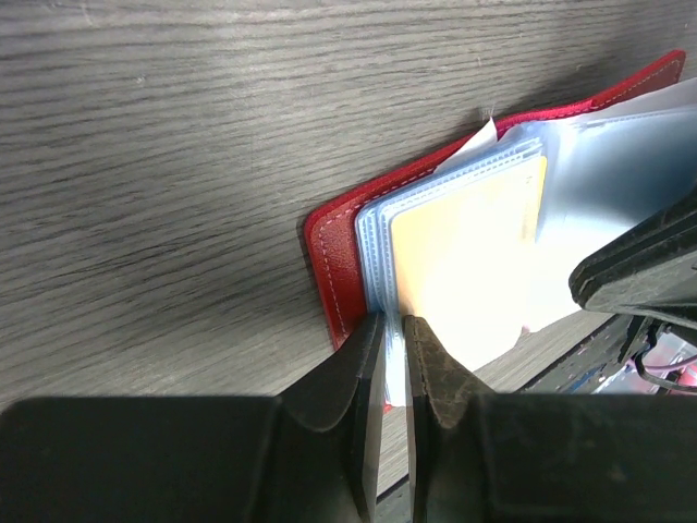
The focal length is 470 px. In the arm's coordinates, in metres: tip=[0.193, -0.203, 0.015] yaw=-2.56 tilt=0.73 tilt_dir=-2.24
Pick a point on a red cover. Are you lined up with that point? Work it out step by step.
Red cover: at (327, 228)
Where the gripper would land if lowered vertically: (374, 308)
Offset right in the image ≈ -0.016 m
Offset up in the image ≈ 0.041 m
Image right, in the arm's axes = (cos(yaw), sin(yaw)) = (cos(-2.56), sin(-2.56)) = (-0.836, -0.549)
Image up, in the arm's axes = (-sin(yaw), cos(yaw)) = (0.549, -0.836)
Move = offset right × image right + offset up × image up = -0.016 × (-0.836, -0.549) + 0.041 × (0.549, -0.836) = (0.036, -0.025) m
Target = tip + move = (0.193, -0.203) + (0.036, -0.025) = (0.229, -0.228) m
Distance to move = √(0.036² + (-0.025)²) = 0.044 m
Lined up (within 0.02 m)? 0.044 ≥ 0.02, so no
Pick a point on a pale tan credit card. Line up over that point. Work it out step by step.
Pale tan credit card: at (465, 234)
Where the gripper would land if lowered vertically: (374, 308)
Offset right in the image ≈ 0.028 m
Offset up in the image ≈ 0.024 m
Image right, in the arm's axes = (cos(yaw), sin(yaw)) = (cos(-2.56), sin(-2.56)) = (-0.836, -0.549)
Image up, in the arm's axes = (-sin(yaw), cos(yaw)) = (0.549, -0.836)
Move = offset right × image right + offset up × image up = 0.028 × (-0.836, -0.549) + 0.024 × (0.549, -0.836) = (-0.010, -0.035) m
Target = tip + move = (0.193, -0.203) + (-0.010, -0.035) = (0.183, -0.238) m
Distance to move = √((-0.010)² + (-0.035)²) = 0.036 m
Lined up before the move (within 0.02 m)? 0.036 ≥ 0.02, so no
